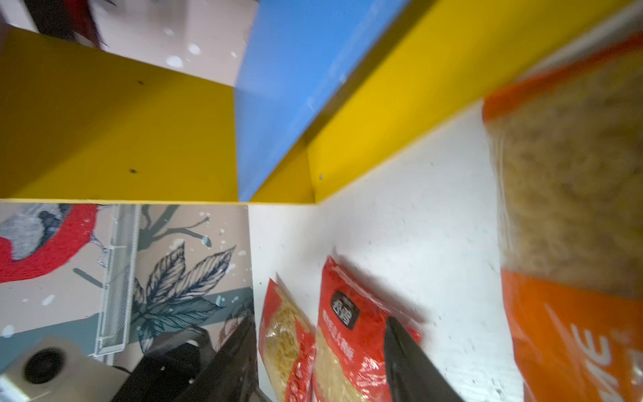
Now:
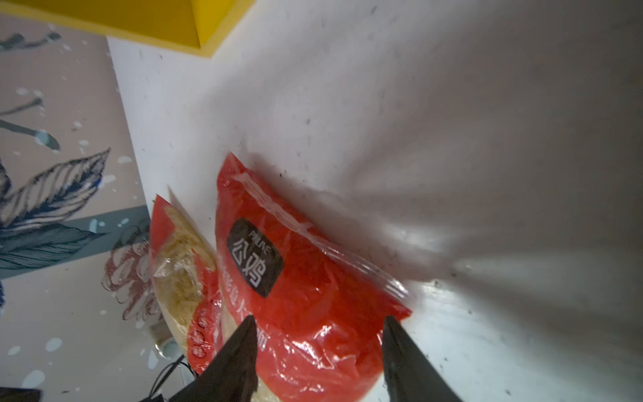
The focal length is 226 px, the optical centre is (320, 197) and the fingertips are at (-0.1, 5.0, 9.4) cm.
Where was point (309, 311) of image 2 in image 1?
[373, 336]
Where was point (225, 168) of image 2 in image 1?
[327, 263]
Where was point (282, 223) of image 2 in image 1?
[358, 292]
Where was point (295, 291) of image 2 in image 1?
[366, 326]
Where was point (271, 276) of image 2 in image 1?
[354, 319]
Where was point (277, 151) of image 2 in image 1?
[354, 255]
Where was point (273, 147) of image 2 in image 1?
[351, 253]
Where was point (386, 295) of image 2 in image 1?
[411, 331]
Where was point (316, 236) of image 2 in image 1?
[375, 299]
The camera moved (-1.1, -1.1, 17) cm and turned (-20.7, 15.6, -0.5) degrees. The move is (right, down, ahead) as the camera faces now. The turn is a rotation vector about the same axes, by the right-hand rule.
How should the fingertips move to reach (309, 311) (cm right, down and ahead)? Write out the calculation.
Match in image 1: (373, 336)
Lens distortion: small, but non-square pixels can throw off triangulation
Estimated depth ≈ 11.6 cm
Right of the camera ≈ -0.5 cm
Down from the camera ≈ 5.5 cm
Offset = (right, down, depth) - fingertips = (-0.5, 5.5, 11.6) - (-0.1, 5.0, 9.4) = (-0.4, 0.5, 2.2) cm
Would the fingertips close on that exact spot? no
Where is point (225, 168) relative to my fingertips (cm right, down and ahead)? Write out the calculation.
Match in image 1: (327, 263)
Lens distortion: small
With the camera's turn undone = (327, 263) rotated by (20.7, -15.6, 0.5) degrees = (264, 179)
Disparity in x = 264 - 225 = 39 px
Pixels from centre = 264 - 320 = -56 px
Depth = (focal length × move right - pixels from centre × move ahead) / disparity = (226 × (-1.1) - (-56) × 17) / 39 = (-248.6 - (-952)) / 39 = 703.4 / 39 = 18.0 cm
Right of the camera = (x - centre x) × depth / focal length = (225 - 320) × 18.0 / 226 = -7.6 cm
Down from the camera = (y - centre y) × depth / focal length = (168 - 197) × 18.0 / 226 = -2.3 cm
Offset = (right, down, depth) - fingertips = (-7.6, -2.3, 18.0) - (-0.1, 5.0, 9.4) = (-7.5, -7.3, 8.6) cm
Would the fingertips close on that exact spot? no
